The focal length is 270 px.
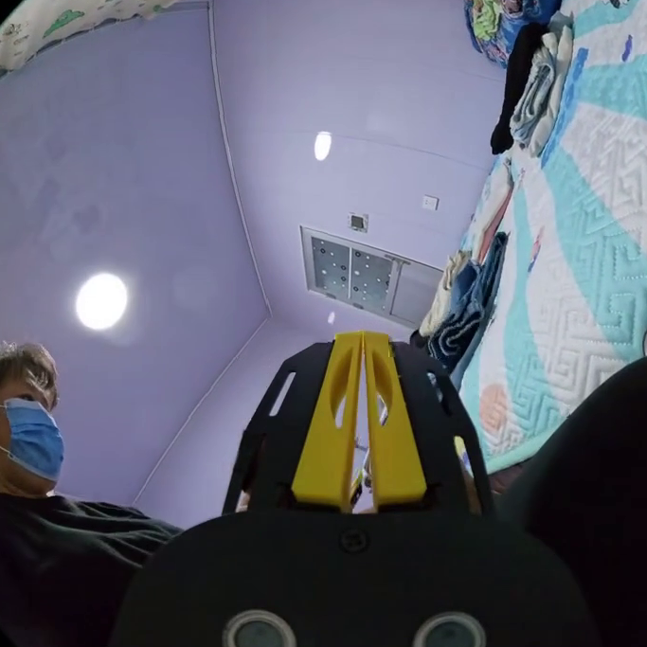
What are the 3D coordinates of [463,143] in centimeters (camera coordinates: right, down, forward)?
(79.0, -109.0, 124.4)

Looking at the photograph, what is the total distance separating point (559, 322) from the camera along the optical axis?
0.558 feet

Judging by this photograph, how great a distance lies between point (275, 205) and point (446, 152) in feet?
5.26

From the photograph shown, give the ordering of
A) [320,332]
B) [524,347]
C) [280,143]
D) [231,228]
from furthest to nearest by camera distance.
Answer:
[320,332] > [231,228] > [280,143] > [524,347]

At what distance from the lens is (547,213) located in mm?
241

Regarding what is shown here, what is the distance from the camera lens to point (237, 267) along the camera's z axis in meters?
3.02

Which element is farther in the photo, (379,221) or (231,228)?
(231,228)

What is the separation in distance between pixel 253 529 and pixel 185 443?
336.1cm

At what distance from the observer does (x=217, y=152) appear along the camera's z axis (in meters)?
2.07

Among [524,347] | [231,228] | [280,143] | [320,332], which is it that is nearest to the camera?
[524,347]

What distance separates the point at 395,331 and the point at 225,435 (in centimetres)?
226.9

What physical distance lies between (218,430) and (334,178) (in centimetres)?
280.7

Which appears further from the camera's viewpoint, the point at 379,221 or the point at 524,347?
the point at 379,221

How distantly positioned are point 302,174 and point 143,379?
2275 mm

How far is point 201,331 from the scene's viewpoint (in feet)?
9.15

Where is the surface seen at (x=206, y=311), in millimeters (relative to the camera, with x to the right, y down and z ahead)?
(-1269, -139, 2795)

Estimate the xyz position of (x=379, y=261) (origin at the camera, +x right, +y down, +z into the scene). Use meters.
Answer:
(0.487, -0.550, 2.309)

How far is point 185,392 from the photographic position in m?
2.78

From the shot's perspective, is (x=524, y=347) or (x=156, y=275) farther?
(x=156, y=275)

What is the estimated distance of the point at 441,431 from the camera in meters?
0.07

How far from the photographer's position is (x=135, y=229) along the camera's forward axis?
1728 millimetres

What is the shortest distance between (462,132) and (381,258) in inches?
48.60

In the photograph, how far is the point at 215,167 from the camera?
84.26 inches
